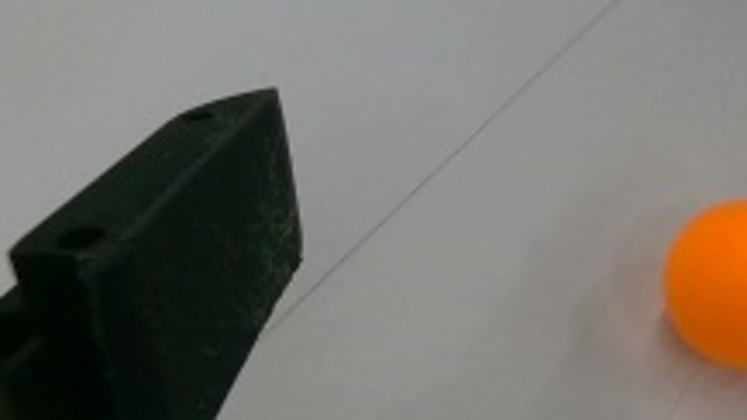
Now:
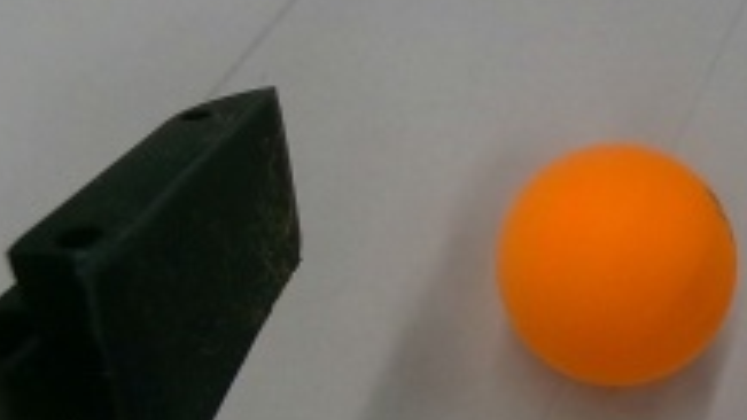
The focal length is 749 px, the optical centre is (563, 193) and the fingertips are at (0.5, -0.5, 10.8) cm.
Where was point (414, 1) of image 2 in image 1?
[595, 112]
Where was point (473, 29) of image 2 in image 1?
[637, 132]
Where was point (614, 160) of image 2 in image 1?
out of view
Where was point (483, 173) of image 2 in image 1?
[641, 229]
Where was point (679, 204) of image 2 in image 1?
out of view
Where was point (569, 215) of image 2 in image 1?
[720, 238]
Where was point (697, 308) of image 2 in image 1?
out of view
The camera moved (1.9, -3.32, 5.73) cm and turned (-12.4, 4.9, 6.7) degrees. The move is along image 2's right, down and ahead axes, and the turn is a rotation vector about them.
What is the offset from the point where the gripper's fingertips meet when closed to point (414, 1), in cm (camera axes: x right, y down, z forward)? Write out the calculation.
Match in image 1: (595, 112)
Lens distortion: small
With the camera's turn undone = (595, 112) rotated by (12.4, -4.9, -6.7) degrees = (511, -58)
Shift in x = 511 − 414 = 97 px
Pixels from centre = 511 − 563 = -52 px
Depth = (focal length × move right − pixels from centre × move ahead) ÷ shift = (749 × 1.9 − (-52) × 5.73) ÷ 97 = (1423.1 − (-297.96)) ÷ 97 = 1721.06 ÷ 97 = 17.7 cm
Right of the camera = (x − centre x) × depth ÷ focal length = (414 − 563) × 17.7 ÷ 749 = -3.5 cm
Down from the camera = (y − centre y) × depth ÷ focal length = (1 − 193) × 17.7 ÷ 749 = -4.5 cm
Offset = (right, down, depth) − fingertips = (-3.5, -4.5, 17.7) − (0.5, -0.5, 10.8) = (-4.0, -4.0, 6.9) cm
Is that point where the fingertips would close? no
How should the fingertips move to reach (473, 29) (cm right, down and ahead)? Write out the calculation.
Match in image 1: (637, 132)
Lens distortion: small
With the camera's turn undone = (637, 132) rotated by (12.4, -4.9, -6.7) degrees = (557, -41)
Shift in x = 557 − 473 = 84 px
Pixels from centre = 557 − 563 = -6 px
Depth = (focal length × move right − pixels from centre × move ahead) ÷ shift = (749 × 1.9 − (-6) × 5.73) ÷ 84 = (1423.1 − (-34.38)) ÷ 84 = 1457.48 ÷ 84 = 17.4 cm
Right of the camera = (x − centre x) × depth ÷ focal length = (473 − 563) × 17.4 ÷ 749 = -2.1 cm
Down from the camera = (y − centre y) × depth ÷ focal length = (29 − 193) × 17.4 ÷ 749 = -3.8 cm
Offset = (right, down, depth) − fingertips = (-2.1, -3.8, 17.4) − (0.5, -0.5, 10.8) = (-2.6, -3.3, 6.6) cm
Is that point where the fingertips would close? no
